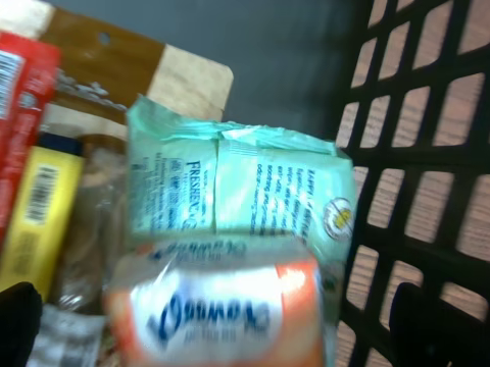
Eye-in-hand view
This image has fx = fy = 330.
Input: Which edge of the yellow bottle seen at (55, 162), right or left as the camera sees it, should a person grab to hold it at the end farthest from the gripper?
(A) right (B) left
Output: (B) left
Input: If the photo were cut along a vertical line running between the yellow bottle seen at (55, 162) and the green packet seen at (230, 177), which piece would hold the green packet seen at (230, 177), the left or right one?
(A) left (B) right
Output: (B) right
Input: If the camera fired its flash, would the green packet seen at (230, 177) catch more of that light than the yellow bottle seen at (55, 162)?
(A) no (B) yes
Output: (B) yes
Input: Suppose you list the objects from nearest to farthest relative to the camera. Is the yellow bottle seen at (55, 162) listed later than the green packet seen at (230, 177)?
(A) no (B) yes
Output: (B) yes
